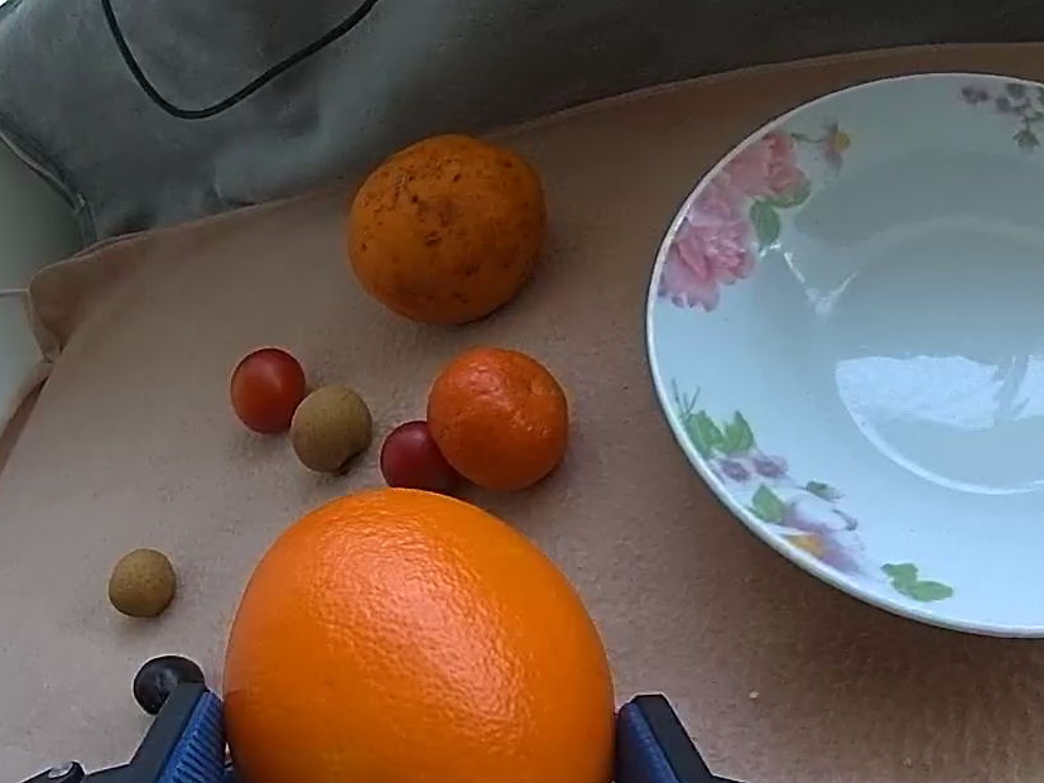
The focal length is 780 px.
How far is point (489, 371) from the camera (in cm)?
20.8
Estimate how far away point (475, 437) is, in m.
0.207
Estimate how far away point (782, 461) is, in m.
0.162
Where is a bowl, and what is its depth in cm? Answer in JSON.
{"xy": [711, 442], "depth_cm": 16.6}
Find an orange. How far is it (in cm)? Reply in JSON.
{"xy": [421, 701], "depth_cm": 9.8}
